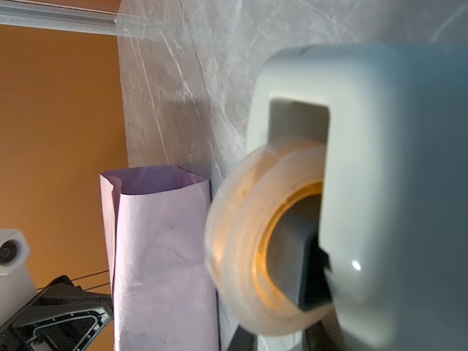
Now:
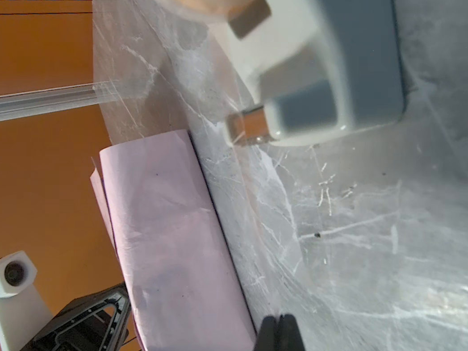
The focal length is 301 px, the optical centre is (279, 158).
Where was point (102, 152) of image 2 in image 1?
[124, 197]
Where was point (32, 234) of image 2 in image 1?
[22, 151]
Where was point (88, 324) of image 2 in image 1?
[68, 323]
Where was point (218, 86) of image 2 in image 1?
hidden
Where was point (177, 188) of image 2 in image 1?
[185, 242]
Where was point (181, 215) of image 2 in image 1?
[183, 268]
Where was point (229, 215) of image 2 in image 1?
hidden
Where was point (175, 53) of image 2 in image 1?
[218, 110]
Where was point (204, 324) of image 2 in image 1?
out of view
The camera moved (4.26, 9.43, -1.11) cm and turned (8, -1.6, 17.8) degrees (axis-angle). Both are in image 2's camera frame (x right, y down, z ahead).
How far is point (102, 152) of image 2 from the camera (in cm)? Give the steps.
Match in image 1: (124, 197)
Lens distortion: small
With the camera's turn undone = (124, 197) rotated by (-8, 1.6, -17.8) degrees = (155, 285)
Parallax in y = 285 - 152 = 133 px
Pixels from centre = 285 - 158 = 127 px
Depth = (focal length · move down - pixels from centre · move ahead) / parallax = (301 · 9.43 - 127 · (-1.11)) / 133 = (2838.43 - (-140.97)) / 133 = 2979.4 / 133 = 22.4 cm
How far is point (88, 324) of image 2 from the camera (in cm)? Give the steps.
Match in image 1: (68, 323)
Lens distortion: small, but non-square pixels can throw off triangulation
Depth ≈ 28.1 cm
